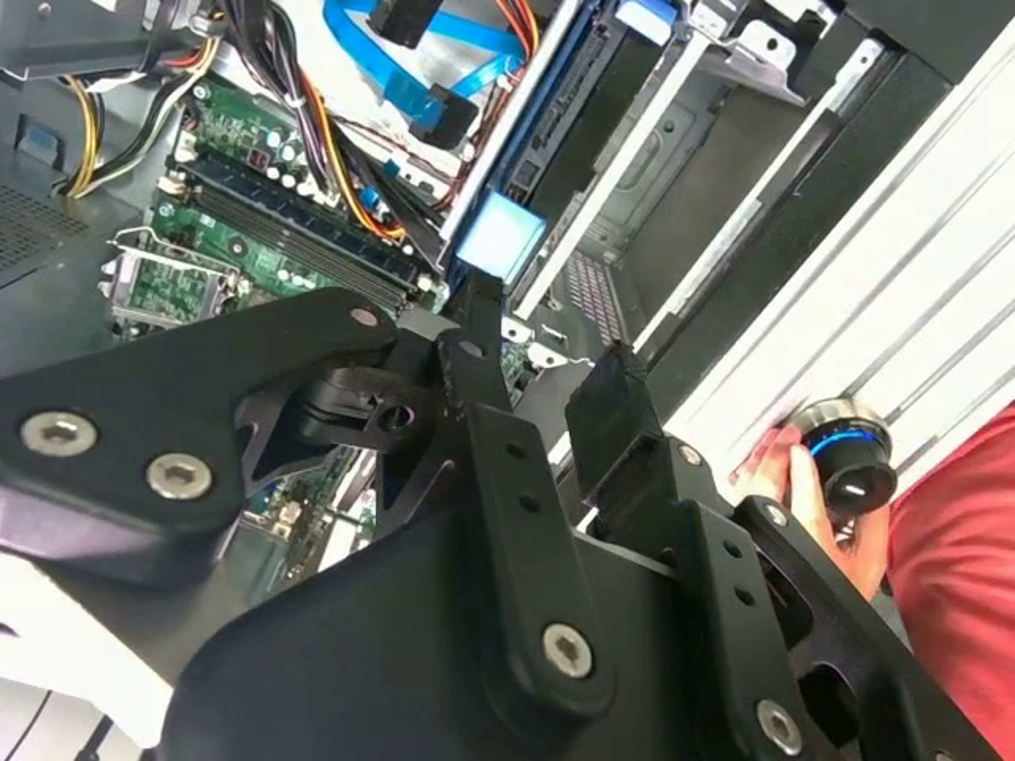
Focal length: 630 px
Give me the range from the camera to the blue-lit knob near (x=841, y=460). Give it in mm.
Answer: about 398 millimeters
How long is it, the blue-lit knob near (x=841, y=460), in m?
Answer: about 0.077 meters
